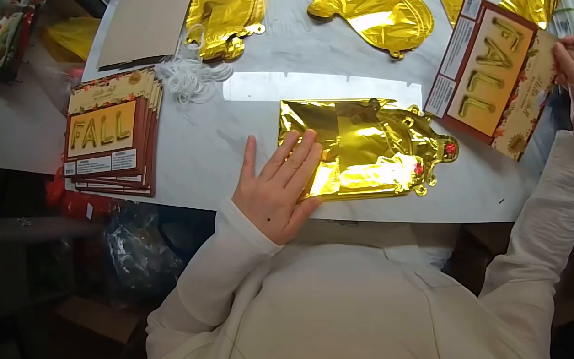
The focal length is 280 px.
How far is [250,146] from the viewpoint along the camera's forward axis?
1.241 feet

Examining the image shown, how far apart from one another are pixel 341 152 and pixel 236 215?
6.43 inches

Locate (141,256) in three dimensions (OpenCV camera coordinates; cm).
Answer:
(-43.1, 22.2, 72.3)

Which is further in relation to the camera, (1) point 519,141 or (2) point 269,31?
(2) point 269,31

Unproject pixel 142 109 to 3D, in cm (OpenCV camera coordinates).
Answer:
(-23.0, -10.5, 38.8)

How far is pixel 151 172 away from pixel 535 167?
0.626 m

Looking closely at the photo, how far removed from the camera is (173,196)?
0.393 m

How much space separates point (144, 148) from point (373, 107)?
1.122ft

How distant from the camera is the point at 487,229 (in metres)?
0.683

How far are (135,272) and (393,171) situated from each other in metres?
0.781

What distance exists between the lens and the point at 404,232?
1.657 feet

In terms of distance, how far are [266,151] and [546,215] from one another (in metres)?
0.400

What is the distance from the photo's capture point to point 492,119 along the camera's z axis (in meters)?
0.304

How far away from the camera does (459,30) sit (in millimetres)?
291

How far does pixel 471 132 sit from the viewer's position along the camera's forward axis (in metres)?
0.335

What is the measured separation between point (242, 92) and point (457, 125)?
1.911 meters

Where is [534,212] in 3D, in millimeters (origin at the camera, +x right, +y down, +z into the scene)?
(335, 50, 272)

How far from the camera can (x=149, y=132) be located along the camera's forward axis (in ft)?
1.281

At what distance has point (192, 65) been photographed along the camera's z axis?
39.6cm
